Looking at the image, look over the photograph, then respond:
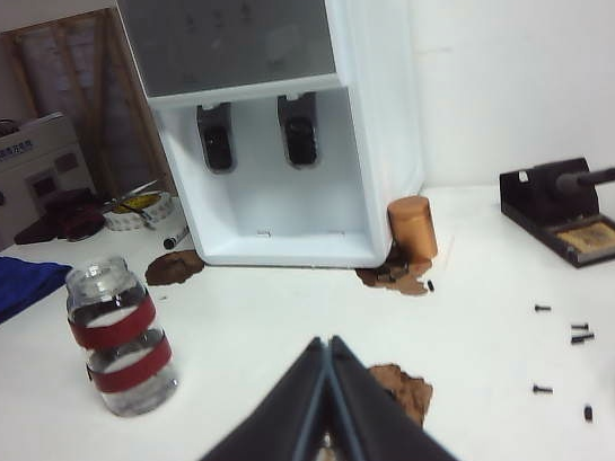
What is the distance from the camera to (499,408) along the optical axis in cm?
37.6

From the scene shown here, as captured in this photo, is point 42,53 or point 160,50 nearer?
point 160,50

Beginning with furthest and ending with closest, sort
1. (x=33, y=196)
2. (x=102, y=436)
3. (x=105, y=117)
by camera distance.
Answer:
(x=105, y=117)
(x=33, y=196)
(x=102, y=436)

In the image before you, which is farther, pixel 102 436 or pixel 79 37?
pixel 79 37

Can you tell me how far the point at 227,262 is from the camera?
2.196 ft

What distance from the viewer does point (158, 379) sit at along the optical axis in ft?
1.449

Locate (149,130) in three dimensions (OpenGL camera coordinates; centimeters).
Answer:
(-79.2, 50.4, -258.0)

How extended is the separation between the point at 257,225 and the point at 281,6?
301 millimetres

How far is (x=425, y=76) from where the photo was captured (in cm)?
71.2

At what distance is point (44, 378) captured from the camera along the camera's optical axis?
1.732 feet

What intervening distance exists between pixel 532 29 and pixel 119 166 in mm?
2472

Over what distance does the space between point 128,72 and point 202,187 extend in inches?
81.20

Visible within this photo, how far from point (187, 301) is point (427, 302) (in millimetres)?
279

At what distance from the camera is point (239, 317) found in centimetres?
55.6

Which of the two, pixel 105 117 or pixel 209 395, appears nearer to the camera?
pixel 209 395

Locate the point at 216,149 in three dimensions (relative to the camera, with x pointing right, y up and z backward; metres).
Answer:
(-0.104, 0.093, -0.585)

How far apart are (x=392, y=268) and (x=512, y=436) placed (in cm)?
25.5

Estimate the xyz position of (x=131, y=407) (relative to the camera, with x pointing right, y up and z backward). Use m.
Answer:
(-0.146, -0.147, -0.435)

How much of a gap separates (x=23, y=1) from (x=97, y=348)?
282.0cm

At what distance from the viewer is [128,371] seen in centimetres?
42.2

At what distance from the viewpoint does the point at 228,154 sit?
1.925 feet

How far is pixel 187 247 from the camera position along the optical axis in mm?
762

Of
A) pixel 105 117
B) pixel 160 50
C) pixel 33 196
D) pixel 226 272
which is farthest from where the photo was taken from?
pixel 105 117
